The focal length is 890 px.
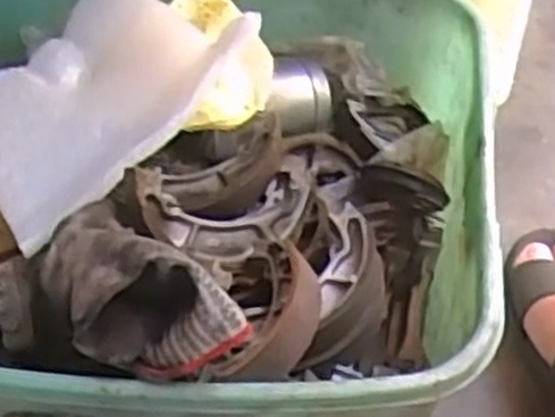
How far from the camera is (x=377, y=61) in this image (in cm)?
70.1

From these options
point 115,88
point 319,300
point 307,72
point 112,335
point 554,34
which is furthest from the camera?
point 554,34

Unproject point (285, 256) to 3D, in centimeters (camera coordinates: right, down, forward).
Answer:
(0.5, 2.7, 50.5)

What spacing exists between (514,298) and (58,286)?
0.338m

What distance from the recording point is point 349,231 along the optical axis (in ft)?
1.748

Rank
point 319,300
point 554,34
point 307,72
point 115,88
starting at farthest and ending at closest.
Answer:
point 554,34, point 307,72, point 115,88, point 319,300

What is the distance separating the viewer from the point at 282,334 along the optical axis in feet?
1.542

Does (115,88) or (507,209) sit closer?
(115,88)

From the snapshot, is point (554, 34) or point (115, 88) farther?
point (554, 34)

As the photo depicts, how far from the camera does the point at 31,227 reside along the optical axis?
526mm

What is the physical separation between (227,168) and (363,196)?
10.9cm

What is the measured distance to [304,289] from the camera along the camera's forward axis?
0.494m

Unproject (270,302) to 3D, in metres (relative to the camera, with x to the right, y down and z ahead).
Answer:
(-0.004, 0.055, 0.515)

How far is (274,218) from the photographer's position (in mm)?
553

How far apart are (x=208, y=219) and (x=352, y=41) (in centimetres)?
21.7

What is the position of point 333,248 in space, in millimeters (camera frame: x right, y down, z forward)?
(33, 24, 531)

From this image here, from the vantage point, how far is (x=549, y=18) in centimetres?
91.8

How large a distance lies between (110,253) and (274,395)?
0.355ft

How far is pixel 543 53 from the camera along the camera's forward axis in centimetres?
87.2

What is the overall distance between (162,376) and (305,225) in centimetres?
16.8

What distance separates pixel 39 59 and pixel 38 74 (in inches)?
0.55

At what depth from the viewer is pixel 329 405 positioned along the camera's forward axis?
17.33 inches

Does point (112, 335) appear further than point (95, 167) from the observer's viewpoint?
No
